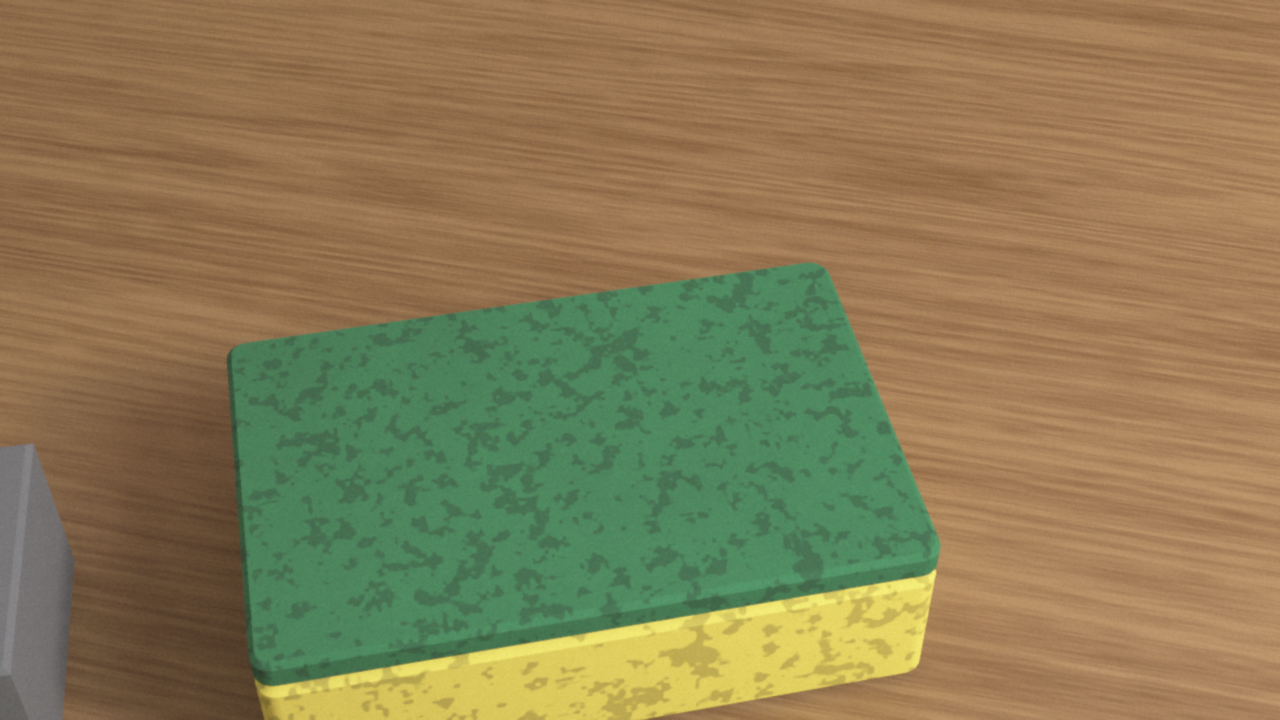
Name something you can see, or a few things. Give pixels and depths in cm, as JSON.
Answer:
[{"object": "sponge", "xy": [576, 508], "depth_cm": 30.0}]

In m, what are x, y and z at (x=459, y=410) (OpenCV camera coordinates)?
(-0.031, 0.009, 0.316)

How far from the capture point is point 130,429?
358mm

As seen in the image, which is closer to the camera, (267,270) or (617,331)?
(617,331)

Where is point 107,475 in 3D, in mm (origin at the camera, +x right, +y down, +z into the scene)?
(-101, 22, 350)

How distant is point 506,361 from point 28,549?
8.6 centimetres

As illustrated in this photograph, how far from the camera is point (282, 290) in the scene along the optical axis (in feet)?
1.27

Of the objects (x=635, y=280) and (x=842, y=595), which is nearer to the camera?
(x=842, y=595)

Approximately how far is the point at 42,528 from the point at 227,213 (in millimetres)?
111

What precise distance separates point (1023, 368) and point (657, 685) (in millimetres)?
113

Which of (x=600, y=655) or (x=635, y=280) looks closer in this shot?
(x=600, y=655)

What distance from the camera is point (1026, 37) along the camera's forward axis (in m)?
0.45

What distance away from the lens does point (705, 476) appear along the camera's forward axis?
305mm

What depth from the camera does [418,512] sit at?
0.30 metres

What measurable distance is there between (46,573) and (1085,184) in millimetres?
236

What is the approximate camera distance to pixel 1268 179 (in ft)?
1.35

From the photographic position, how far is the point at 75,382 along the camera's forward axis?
367 millimetres

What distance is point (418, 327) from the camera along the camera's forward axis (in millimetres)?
330
